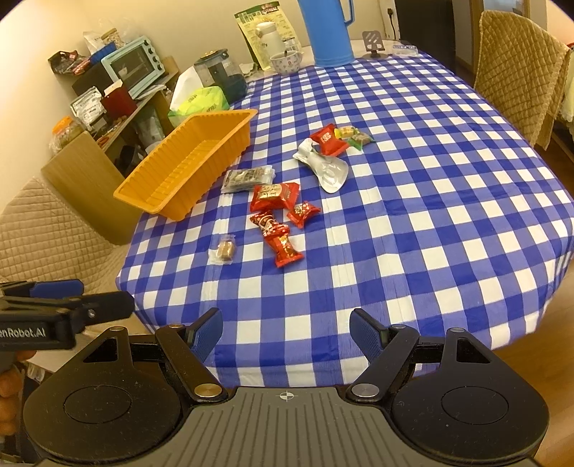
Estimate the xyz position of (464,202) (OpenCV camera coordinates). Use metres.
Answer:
(0.240, -0.062, 0.300)

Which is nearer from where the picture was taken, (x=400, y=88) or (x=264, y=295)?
(x=264, y=295)

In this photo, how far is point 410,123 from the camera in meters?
0.422

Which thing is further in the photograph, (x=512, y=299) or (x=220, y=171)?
(x=220, y=171)

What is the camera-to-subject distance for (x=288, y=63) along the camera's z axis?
2.195 feet

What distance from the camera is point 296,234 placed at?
13.71 inches

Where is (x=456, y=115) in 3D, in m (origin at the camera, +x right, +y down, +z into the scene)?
(0.339, -0.265, 0.405)

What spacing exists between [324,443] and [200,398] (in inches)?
1.17

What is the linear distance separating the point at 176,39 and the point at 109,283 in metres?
1.356

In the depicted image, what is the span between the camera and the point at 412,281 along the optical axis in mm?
265

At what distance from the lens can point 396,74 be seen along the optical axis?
0.554 m

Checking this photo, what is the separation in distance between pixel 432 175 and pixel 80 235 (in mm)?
1197

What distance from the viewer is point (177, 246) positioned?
40.5 centimetres

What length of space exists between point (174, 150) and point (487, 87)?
3.848ft

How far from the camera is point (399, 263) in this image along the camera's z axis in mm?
282

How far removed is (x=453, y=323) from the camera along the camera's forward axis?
22.6 cm

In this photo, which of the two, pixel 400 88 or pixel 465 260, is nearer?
pixel 465 260

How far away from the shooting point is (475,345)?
2.65 inches

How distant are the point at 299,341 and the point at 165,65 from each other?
5.548 ft

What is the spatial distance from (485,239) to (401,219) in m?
0.114

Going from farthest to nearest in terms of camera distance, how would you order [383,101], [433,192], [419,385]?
[383,101]
[433,192]
[419,385]

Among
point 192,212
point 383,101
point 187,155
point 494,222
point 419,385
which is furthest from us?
point 187,155

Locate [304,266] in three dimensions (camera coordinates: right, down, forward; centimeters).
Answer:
(2.2, 2.1, 31.7)
